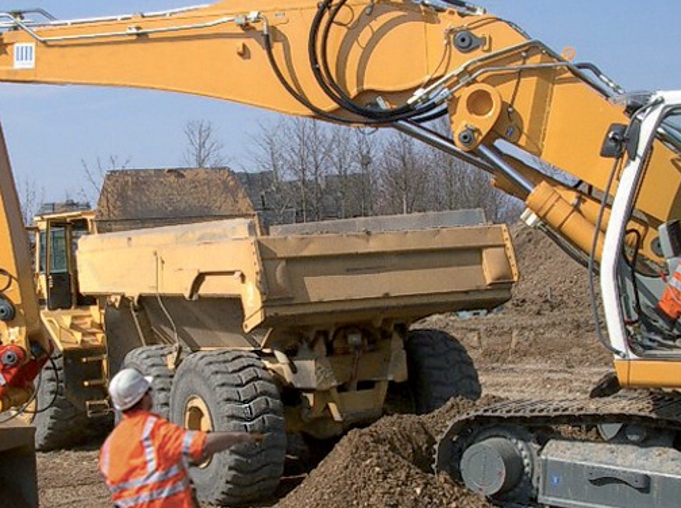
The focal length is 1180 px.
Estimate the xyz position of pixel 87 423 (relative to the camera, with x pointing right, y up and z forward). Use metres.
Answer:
(-2.50, -1.67, 11.59)

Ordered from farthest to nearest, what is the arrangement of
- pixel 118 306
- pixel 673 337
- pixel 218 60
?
pixel 118 306 → pixel 218 60 → pixel 673 337

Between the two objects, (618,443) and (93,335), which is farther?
(93,335)

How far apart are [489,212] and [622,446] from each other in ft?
80.9

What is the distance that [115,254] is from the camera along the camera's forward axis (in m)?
9.98

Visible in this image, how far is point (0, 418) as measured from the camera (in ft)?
25.4

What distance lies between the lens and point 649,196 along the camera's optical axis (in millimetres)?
6433

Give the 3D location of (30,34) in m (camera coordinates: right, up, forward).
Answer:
(-2.13, 1.51, 8.22)

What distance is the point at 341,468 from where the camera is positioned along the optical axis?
7.36 metres

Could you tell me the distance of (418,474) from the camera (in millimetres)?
7247

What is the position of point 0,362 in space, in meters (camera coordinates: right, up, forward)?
(-2.15, -0.69, 7.45)

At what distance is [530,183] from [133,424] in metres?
2.97

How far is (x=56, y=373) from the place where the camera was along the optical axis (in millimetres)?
11174

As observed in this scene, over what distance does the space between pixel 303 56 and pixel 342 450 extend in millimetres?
2535

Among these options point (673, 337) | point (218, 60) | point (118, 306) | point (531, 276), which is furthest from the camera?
point (531, 276)

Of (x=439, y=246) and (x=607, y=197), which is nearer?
(x=607, y=197)

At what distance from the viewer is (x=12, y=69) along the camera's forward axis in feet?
27.0

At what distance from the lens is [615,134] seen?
6270 mm

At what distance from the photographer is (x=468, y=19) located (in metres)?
7.10

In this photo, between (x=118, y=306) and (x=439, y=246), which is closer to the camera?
(x=439, y=246)

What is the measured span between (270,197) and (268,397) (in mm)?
9706

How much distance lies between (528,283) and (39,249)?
598 inches

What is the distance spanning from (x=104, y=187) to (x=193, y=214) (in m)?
0.90
